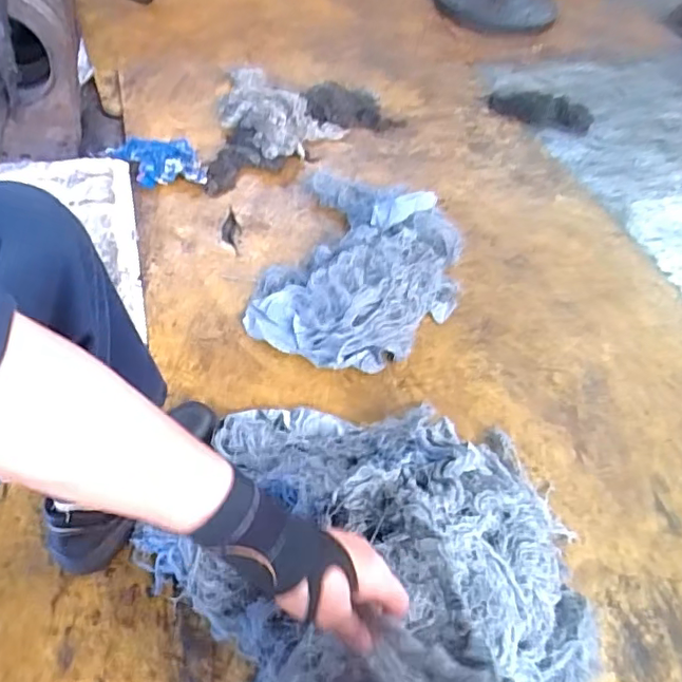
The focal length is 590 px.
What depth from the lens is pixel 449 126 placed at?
147.9 cm

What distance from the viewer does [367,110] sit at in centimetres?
144.9

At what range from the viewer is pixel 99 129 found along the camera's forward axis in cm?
133.2

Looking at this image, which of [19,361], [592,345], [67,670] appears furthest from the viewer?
[592,345]

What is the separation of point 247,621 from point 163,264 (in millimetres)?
662

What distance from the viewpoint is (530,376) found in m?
1.004

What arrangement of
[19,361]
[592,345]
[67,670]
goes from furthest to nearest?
[592,345] → [67,670] → [19,361]

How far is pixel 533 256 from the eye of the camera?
117.8 centimetres

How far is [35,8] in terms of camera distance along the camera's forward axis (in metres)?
1.146

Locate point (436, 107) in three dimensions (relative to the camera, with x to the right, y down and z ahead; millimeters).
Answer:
(248, -606, 1531)

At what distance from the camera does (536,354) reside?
103.5cm

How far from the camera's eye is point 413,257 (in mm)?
1071

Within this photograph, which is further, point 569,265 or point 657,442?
point 569,265

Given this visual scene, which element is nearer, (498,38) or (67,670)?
(67,670)

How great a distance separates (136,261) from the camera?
1085 mm

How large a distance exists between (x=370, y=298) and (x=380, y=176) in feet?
1.446

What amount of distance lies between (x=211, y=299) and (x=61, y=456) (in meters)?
0.755

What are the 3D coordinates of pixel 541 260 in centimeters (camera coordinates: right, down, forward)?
(39.7, -16.0, 117.1)

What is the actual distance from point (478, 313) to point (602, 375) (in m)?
0.235

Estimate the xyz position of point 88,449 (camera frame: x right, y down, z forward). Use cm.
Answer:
(-13.7, 5.9, 32.0)

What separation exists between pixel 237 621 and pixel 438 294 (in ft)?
2.058

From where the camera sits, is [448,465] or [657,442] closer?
[448,465]

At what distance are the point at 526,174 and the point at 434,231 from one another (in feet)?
1.326
